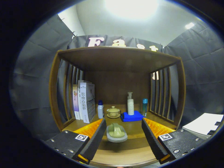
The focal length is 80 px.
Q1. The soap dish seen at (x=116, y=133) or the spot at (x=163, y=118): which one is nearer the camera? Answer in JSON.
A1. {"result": "soap dish seen at (x=116, y=133)"}

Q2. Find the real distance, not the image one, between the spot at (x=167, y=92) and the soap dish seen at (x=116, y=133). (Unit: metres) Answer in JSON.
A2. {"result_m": 0.348}

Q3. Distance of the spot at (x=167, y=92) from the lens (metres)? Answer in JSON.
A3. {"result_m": 0.333}

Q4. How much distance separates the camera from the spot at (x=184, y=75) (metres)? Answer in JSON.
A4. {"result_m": 0.204}

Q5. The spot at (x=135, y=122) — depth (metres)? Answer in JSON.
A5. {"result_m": 0.351}

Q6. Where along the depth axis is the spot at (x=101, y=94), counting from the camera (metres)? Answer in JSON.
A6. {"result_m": 0.551}

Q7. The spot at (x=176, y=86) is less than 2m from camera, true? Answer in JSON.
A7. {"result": true}

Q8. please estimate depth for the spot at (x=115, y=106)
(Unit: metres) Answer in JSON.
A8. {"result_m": 0.541}

